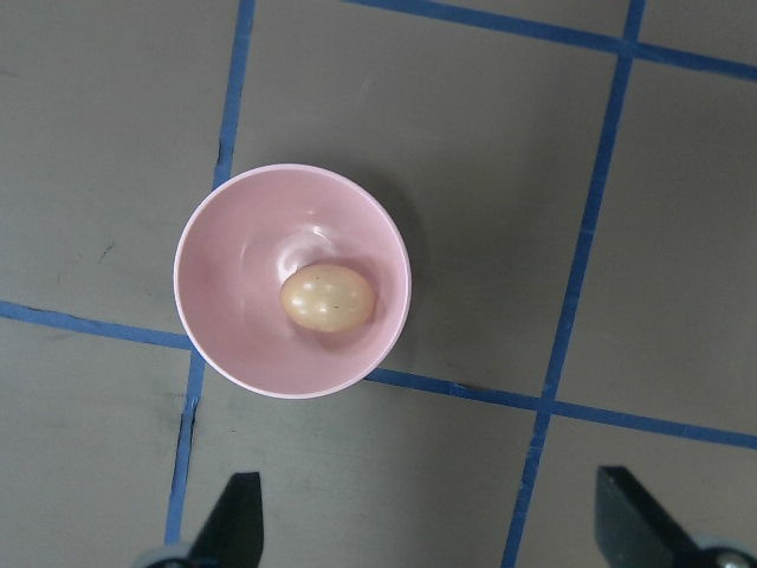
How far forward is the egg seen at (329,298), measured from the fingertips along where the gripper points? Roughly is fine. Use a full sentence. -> The forward distance from the fingertips along the tool axis to the egg seen at (329,298) is 17 centimeters.
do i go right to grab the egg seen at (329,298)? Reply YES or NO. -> NO
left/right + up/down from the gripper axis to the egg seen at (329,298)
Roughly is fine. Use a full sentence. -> The sideways and vertical offset from the gripper's axis to the egg seen at (329,298) is 4 centimeters left and 3 centimeters up.
